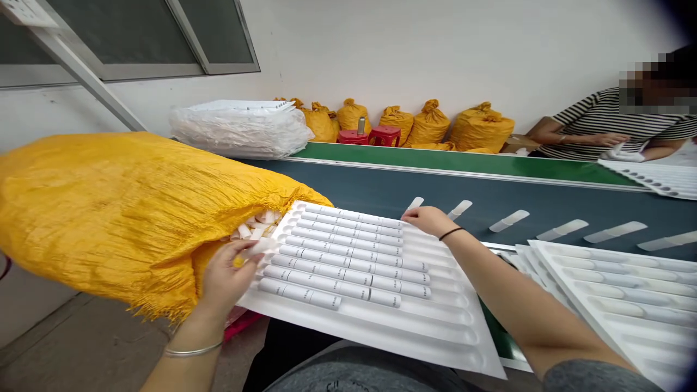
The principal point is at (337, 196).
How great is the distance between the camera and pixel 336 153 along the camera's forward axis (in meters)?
0.938

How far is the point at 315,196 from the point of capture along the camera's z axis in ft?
1.681

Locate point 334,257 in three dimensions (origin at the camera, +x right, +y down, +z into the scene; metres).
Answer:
(-0.006, 0.171, 0.364)

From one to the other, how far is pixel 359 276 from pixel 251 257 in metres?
0.205

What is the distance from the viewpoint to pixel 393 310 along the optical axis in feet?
0.961

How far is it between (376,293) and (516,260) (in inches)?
13.87

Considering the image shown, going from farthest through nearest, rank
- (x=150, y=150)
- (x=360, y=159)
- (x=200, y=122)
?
1. (x=360, y=159)
2. (x=200, y=122)
3. (x=150, y=150)

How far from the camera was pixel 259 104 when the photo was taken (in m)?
0.784

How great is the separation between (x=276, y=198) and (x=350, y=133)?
1.555m

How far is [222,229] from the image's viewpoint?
0.421 metres

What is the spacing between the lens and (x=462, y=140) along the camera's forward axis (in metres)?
1.967

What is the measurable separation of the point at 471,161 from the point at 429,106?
1493 mm

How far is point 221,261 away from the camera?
24.9cm

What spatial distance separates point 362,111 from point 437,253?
220.9 cm

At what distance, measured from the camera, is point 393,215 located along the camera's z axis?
471 millimetres

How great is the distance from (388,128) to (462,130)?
884mm

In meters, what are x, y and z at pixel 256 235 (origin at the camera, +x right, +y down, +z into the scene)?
(-0.198, 0.126, 0.419)

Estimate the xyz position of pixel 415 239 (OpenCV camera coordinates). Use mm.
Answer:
(185, 134, 407)

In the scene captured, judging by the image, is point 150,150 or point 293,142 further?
point 293,142

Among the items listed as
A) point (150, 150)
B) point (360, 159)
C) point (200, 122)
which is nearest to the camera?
point (150, 150)

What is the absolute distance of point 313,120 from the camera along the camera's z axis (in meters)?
1.775

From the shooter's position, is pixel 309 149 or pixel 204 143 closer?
pixel 204 143
